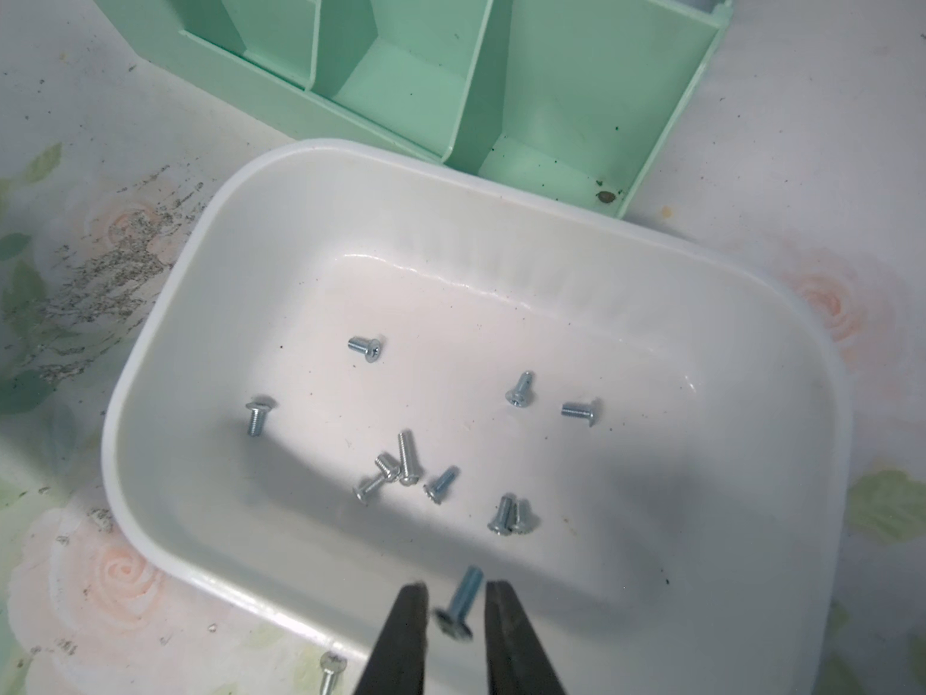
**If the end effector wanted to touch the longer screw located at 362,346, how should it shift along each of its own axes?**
Left by 4.4 cm, up by 0.2 cm and forward by 13.2 cm

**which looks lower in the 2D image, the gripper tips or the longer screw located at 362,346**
The gripper tips

